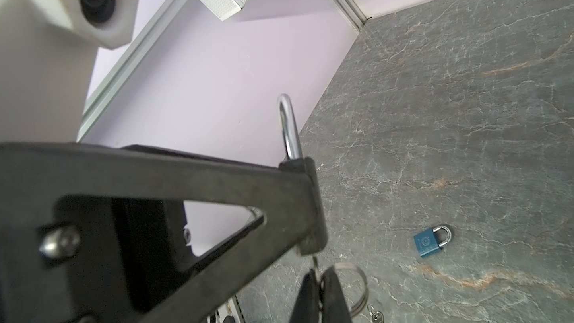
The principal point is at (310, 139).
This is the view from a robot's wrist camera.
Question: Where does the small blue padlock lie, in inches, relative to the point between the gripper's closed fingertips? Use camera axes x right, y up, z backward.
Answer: (5.0, -2.7, -8.4)

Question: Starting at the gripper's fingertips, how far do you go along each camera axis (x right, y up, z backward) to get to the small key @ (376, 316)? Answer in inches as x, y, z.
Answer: (2.7, -5.9, -8.8)

